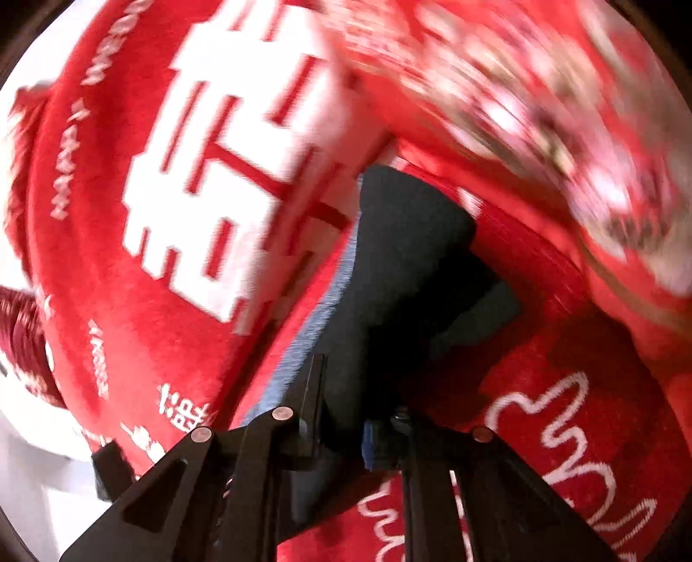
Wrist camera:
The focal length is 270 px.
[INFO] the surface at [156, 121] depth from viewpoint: 0.200 m
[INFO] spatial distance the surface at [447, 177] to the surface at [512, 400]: 0.168 m
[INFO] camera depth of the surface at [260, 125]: 0.204 m
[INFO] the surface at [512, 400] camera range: 0.109 m
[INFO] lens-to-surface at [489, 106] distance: 0.064 m
